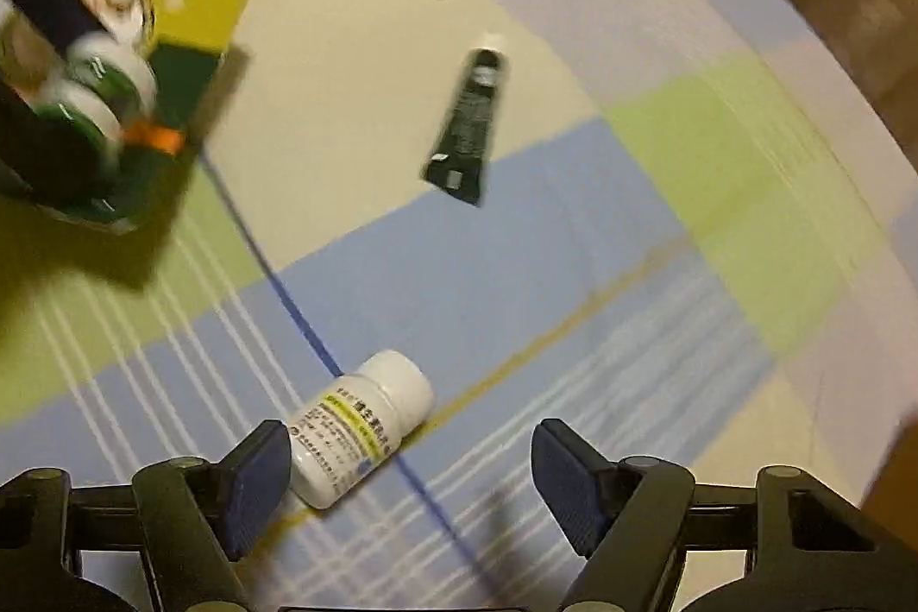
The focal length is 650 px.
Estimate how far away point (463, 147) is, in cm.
24.5
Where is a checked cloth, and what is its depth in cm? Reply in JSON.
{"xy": [665, 233], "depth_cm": 26.6}
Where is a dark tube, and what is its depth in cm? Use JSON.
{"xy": [468, 125], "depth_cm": 24.8}
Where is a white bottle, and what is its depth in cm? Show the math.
Location: (361, 429)
Edge pixels: (322, 391), (383, 463)
Span in the image = √((383 − 322)² + (463 − 391)²) = 94 px
Physical span ≈ 2.6 cm
Depth = focal length × physical span / span in the image = 650 × 2.6 / 94 = 18.0 cm
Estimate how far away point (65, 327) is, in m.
0.178
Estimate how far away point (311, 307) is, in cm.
20.6
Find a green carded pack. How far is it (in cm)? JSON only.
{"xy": [173, 69], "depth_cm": 18.0}
